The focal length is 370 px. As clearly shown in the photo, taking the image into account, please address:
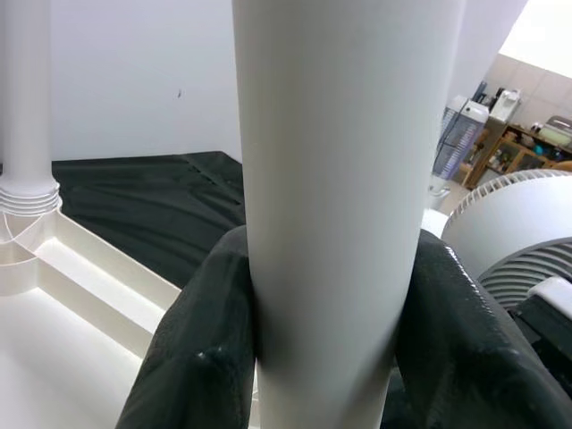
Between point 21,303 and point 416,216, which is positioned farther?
point 21,303

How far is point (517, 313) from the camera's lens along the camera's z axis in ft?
0.48

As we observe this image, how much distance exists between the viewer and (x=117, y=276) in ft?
1.08

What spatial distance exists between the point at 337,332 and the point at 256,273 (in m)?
0.02

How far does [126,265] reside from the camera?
0.34 metres

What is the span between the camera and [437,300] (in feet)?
0.20

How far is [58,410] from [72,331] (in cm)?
6.2

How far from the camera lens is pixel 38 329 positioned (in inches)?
10.84

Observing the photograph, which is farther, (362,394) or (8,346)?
(8,346)

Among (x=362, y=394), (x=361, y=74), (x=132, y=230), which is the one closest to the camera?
(x=361, y=74)

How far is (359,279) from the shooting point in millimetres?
60

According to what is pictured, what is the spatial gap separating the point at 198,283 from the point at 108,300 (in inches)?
11.16

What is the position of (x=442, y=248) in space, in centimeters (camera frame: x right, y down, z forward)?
(3.0, 0.7, 7.1)

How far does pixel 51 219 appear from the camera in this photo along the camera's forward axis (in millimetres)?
342

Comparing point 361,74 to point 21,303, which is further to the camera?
point 21,303

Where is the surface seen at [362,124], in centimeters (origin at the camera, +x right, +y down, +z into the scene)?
(1.0, -1.3, 5.3)

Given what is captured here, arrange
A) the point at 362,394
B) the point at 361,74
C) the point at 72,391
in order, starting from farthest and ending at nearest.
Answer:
the point at 72,391 > the point at 362,394 > the point at 361,74

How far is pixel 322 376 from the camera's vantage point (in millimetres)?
69

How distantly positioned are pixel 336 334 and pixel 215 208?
1.589 feet

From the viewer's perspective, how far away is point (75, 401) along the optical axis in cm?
24.9

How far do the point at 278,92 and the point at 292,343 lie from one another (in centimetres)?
4.4

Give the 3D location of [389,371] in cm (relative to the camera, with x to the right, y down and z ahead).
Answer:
(2.1, 3.3, 7.6)
